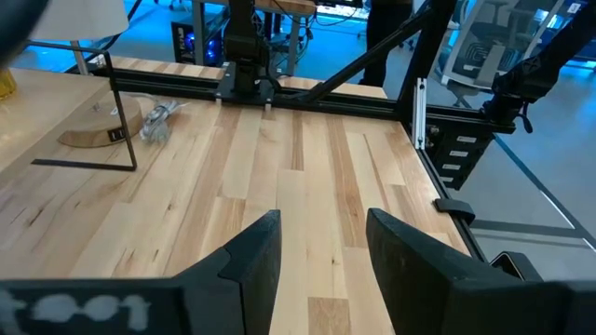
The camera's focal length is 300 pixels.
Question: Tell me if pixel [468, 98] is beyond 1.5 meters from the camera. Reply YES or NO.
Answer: YES

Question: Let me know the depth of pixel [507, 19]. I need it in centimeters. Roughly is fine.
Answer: 188 centimeters

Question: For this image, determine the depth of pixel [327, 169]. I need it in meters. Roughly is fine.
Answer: 0.53 meters

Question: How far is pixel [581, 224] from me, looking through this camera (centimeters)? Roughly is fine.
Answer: 179 centimeters

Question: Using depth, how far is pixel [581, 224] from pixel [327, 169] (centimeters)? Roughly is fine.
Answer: 209 centimeters

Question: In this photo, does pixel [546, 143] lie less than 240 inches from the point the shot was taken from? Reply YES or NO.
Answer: YES

